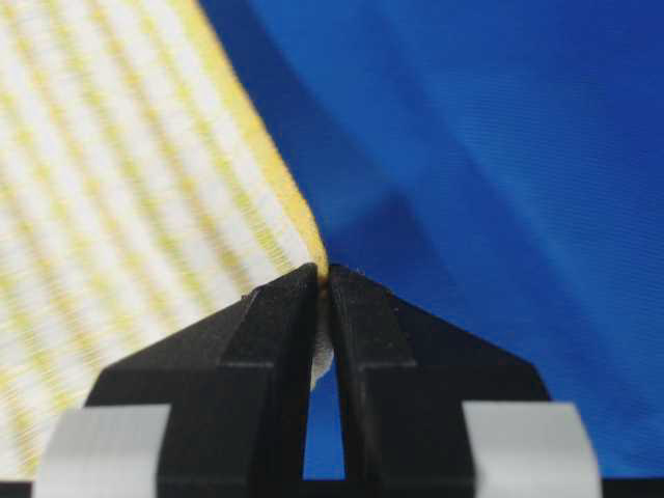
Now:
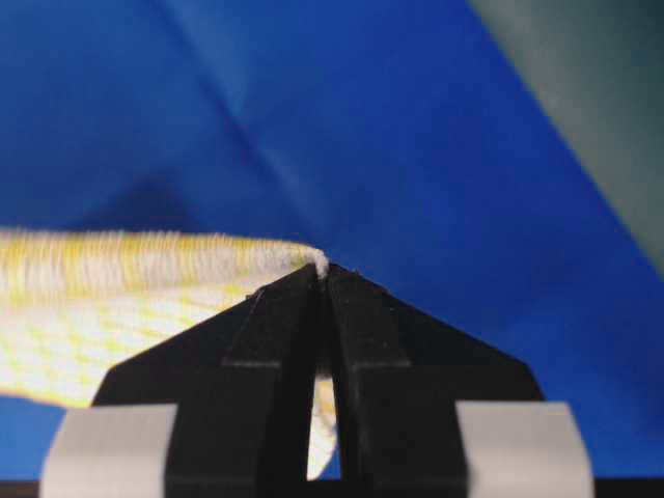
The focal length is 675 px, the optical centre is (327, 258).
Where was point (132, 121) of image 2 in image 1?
out of view
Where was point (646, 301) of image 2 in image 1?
out of view
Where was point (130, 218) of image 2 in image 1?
out of view
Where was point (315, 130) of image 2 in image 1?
out of view
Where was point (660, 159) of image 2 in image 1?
out of view
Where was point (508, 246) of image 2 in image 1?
out of view
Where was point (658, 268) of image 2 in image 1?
out of view
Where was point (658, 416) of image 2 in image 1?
out of view
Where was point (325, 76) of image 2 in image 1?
out of view
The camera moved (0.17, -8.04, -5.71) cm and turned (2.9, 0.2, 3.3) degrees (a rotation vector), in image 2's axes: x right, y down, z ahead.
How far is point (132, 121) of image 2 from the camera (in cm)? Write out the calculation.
Match in image 1: out of view, so can't triangulate
Depth ≈ 29.9 cm
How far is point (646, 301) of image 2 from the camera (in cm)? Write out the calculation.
Match in image 1: out of view, so can't triangulate
Depth ≈ 27.6 cm
